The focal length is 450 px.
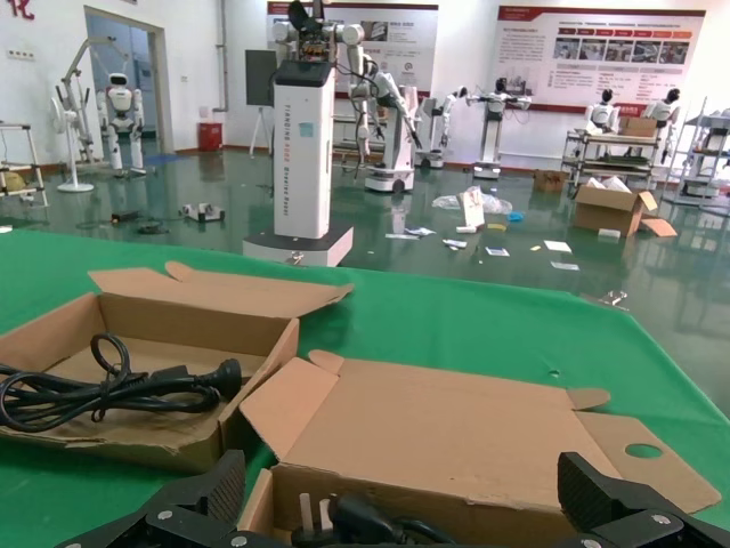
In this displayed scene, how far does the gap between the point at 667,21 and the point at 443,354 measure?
7410 mm

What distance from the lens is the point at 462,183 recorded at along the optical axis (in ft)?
20.89

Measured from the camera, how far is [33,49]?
4.73 meters

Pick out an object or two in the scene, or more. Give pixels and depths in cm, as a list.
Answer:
- plug (343, 520): 25.4 cm

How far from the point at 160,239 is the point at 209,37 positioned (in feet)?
16.01

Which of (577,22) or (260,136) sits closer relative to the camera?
(577,22)

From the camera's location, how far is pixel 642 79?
605.9 centimetres

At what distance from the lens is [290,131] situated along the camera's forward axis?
8.241 ft

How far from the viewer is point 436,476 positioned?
0.964 ft

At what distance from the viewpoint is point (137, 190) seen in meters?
5.01

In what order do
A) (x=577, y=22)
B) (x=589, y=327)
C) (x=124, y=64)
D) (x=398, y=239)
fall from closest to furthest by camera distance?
(x=589, y=327), (x=398, y=239), (x=124, y=64), (x=577, y=22)

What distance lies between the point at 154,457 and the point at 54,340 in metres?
0.22

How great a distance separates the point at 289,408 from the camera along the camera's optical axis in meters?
0.35

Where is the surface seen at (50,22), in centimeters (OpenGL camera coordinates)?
(-347.7, 279.2, -485.4)

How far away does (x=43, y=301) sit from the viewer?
0.60 meters

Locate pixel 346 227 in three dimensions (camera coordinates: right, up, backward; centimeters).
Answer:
(-14.3, 33.0, -302.3)

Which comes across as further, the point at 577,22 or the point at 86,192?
the point at 577,22

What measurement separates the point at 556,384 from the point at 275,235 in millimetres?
2372
